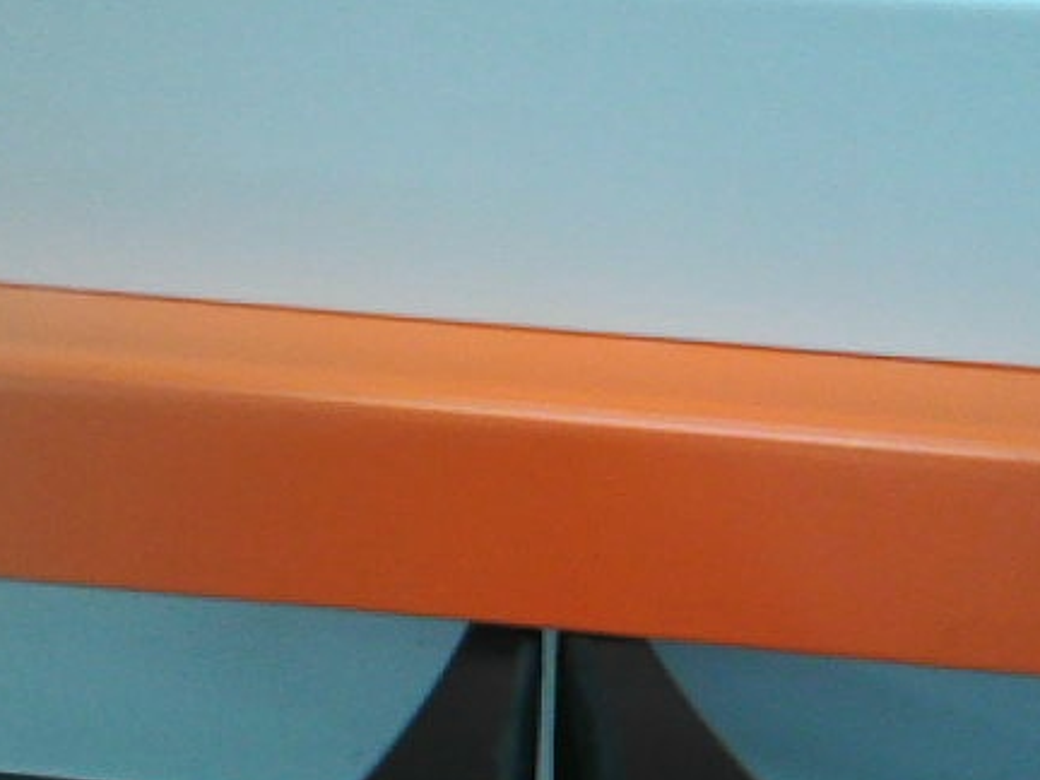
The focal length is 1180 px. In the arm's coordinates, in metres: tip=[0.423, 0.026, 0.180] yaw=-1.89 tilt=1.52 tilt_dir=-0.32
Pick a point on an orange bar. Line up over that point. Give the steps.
Orange bar: pixel (550, 494)
Where the gripper would land: (555, 679)
Offset right in the picture ≈ -0.002 m
Offset up in the picture ≈ -0.010 m, ignoring height (the point only appears above the landing spot because of the viewpoint)
Picture right, in the arm's axes = (cos(yaw), sin(yaw)) = (cos(-1.89), sin(-1.89)) = (-0.314, -0.949)
Picture up, in the arm's axes = (-sin(yaw), cos(yaw)) = (0.949, -0.314)
Move = offset right · picture right + offset up · picture up = -0.002 · (-0.314, -0.949) + (-0.010) · (0.949, -0.314) = (-0.009, 0.005) m
Goal = tip + move = (0.423, 0.026) + (-0.009, 0.005) = (0.414, 0.031) m
Distance to move = √((-0.009)² + 0.005²) = 0.010 m
Already lined up (within 0.02 m)? 0.010 < 0.02, so yes
